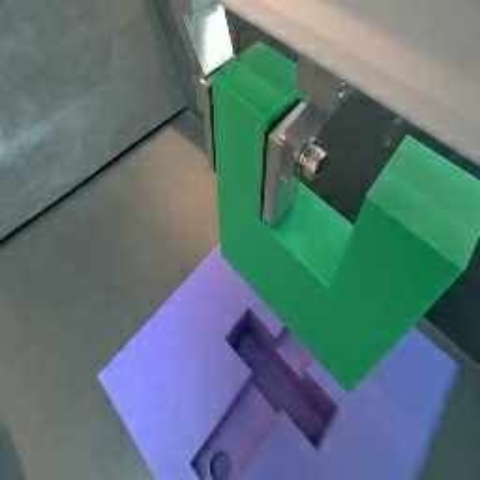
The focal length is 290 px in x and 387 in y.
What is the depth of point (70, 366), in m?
0.315
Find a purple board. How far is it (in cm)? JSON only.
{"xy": [214, 383], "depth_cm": 25.7}
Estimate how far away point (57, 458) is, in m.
0.276
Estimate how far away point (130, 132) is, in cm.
47.1
